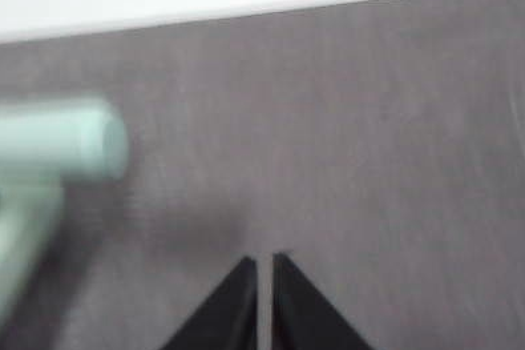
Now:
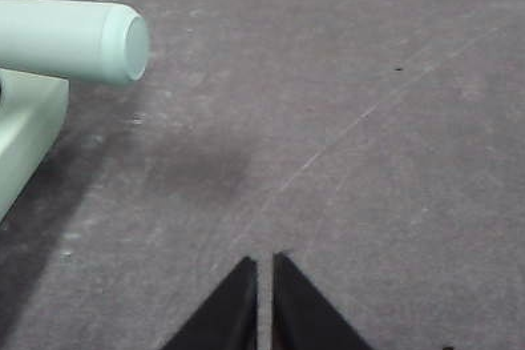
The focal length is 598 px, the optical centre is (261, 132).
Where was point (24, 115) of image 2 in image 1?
[22, 212]
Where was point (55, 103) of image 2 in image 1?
[52, 197]
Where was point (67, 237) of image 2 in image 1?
[72, 320]
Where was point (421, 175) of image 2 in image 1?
[415, 215]
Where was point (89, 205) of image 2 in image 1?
[94, 291]
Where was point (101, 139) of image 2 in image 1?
[102, 223]
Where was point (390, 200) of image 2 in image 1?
[386, 244]
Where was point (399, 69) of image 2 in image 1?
[385, 115]
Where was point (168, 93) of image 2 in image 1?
[163, 170]
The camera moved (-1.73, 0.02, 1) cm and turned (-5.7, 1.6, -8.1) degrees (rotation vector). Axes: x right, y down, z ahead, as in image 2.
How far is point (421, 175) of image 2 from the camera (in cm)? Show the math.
Match in image 1: (415, 215)
Lens distortion: small
With the camera's turn undone = (415, 215) rotated by (5.7, -1.6, 8.1) degrees = (387, 174)
Parallax in x = 387 − 421 = -34 px
Pixels from centre = 387 − 261 = 126 px
Depth = (focal length × move right − pixels from centre × move ahead) ÷ parallax = (598 × (-1.73) − 126 × 1) ÷ (-34) = (-1034.54 − 126) ÷ (-34) = -1160.54 ÷ (-34) = 34.1 cm
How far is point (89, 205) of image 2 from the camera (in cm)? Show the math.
Match in image 1: (94, 291)
Lens distortion: small
With the camera's turn undone = (94, 291) rotated by (5.7, -1.6, 8.1) degrees = (63, 204)
Parallax in x = 63 − 89 = -26 px
Pixels from centre = 63 − 261 = -198 px
Depth = (focal length × move right − pixels from centre × move ahead) ÷ parallax = (598 × (-1.73) − (-198) × 1) ÷ (-26) = (-1034.54 − (-198)) ÷ (-26) = -836.54 ÷ (-26) = 32.2 cm
